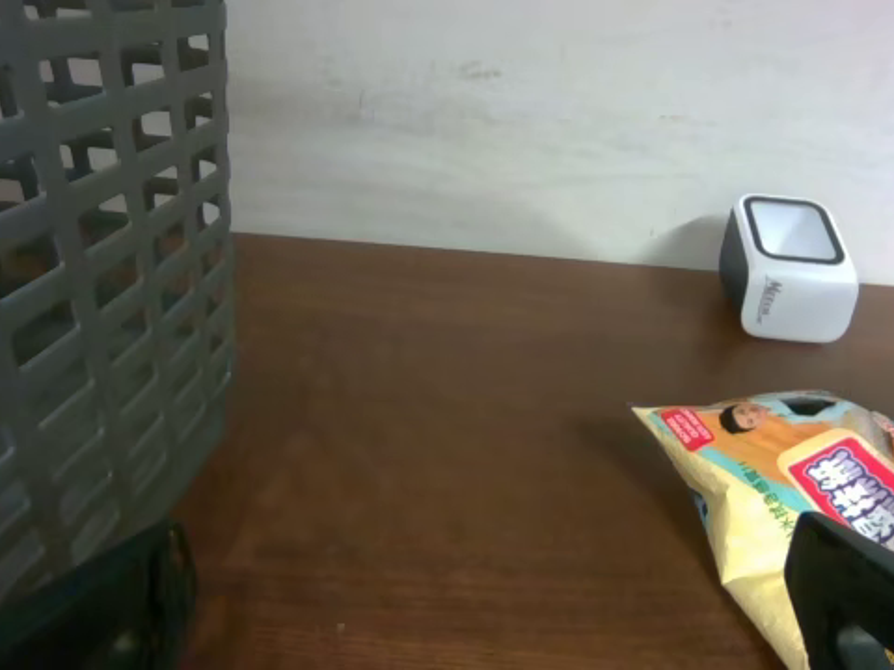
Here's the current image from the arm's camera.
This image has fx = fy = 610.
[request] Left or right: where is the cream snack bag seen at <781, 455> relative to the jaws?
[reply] right
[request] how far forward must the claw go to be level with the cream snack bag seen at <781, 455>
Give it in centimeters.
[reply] 18.1 cm
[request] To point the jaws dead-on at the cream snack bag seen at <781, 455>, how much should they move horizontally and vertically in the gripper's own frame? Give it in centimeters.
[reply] right: 14.8 cm; down: 11.9 cm
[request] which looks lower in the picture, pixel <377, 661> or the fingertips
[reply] pixel <377, 661>
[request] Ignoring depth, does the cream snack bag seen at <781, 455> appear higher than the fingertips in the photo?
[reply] yes
